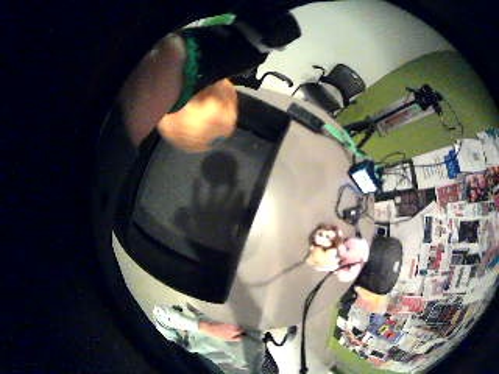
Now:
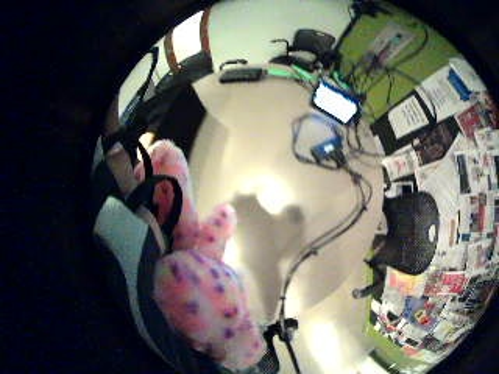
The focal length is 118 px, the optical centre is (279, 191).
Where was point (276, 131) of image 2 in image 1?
[329, 194]
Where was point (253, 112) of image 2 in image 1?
[316, 172]
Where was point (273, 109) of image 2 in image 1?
[329, 173]
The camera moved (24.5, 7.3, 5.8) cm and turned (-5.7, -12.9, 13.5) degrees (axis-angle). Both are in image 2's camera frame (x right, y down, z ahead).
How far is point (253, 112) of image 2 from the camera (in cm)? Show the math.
In image 1: (316, 172)
Lens distortion: too large to triangulate
Depth by eye ≈ 26.9 cm
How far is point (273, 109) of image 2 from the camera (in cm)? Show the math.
In image 1: (329, 173)
Lens distortion: too large to triangulate
Depth by eye ≈ 27.4 cm
